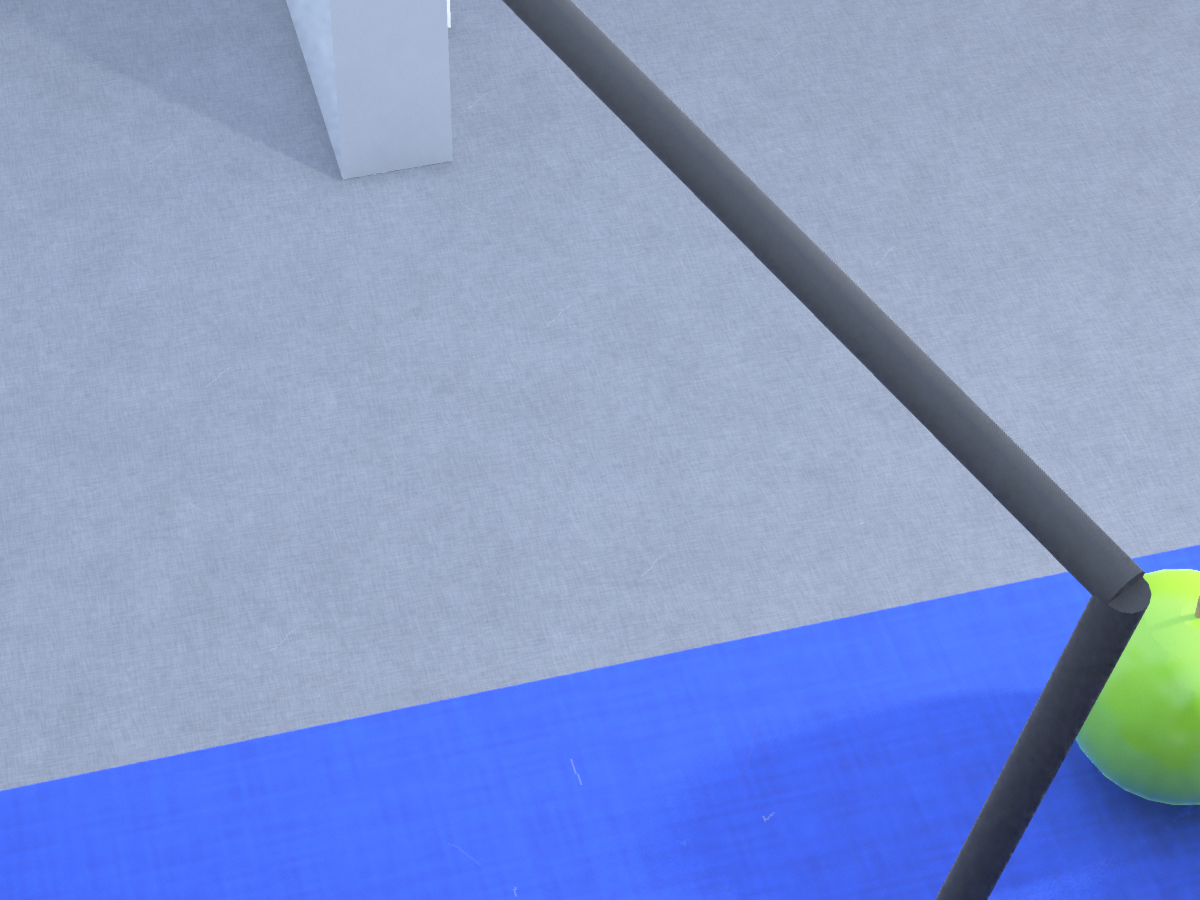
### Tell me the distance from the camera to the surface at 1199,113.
About 2.67 metres.

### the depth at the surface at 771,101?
I'd estimate 2.67 metres.

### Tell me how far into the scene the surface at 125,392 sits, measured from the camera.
Around 2.41 metres.

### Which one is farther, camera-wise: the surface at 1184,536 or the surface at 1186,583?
The surface at 1184,536 is farther.

